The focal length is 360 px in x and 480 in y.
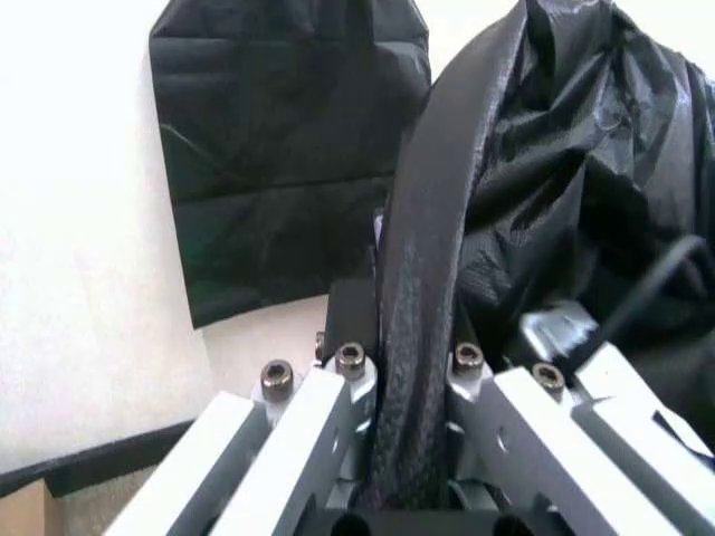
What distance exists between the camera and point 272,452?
6.4cm

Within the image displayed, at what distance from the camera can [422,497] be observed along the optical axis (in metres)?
0.084

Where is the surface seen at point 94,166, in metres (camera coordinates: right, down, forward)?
(-0.266, -0.079, 0.363)

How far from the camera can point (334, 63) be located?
387mm

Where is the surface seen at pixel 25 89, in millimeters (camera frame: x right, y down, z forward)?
(-298, -122, 321)

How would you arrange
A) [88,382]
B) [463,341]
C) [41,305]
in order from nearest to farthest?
[463,341] < [41,305] < [88,382]

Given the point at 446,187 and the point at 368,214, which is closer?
the point at 446,187

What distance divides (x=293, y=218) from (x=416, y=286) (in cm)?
35.7

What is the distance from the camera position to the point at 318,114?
0.401 metres

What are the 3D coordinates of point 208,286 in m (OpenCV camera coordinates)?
(-0.173, 0.014, 0.421)

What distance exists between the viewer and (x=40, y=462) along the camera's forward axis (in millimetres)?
474

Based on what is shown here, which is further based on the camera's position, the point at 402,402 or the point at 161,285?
the point at 161,285

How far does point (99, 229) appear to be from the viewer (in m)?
0.388

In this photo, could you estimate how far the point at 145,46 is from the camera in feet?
1.118

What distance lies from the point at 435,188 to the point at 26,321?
1.616 feet

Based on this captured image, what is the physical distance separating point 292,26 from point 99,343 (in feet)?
1.199

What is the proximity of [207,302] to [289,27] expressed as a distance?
246mm

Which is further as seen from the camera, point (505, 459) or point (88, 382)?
point (88, 382)

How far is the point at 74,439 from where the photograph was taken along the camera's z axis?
18.91 inches

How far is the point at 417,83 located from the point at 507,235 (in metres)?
0.321

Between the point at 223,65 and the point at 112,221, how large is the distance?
0.589 ft

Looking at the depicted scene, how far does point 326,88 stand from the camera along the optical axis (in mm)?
394

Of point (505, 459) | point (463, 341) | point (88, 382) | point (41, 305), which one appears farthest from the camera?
point (88, 382)
